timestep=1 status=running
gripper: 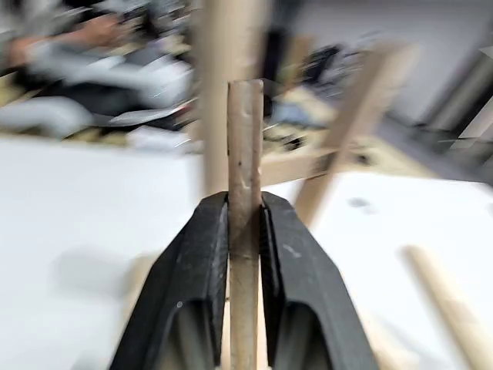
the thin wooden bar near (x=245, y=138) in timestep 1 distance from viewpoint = 80 mm
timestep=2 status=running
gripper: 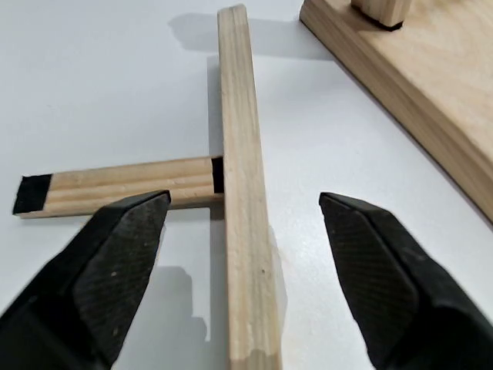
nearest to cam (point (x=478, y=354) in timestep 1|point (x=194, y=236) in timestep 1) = point (x=194, y=236) in timestep 1
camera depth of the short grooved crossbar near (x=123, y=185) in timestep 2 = 131 mm
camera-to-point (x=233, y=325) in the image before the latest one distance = 104 mm
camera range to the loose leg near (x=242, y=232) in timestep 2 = 102 mm
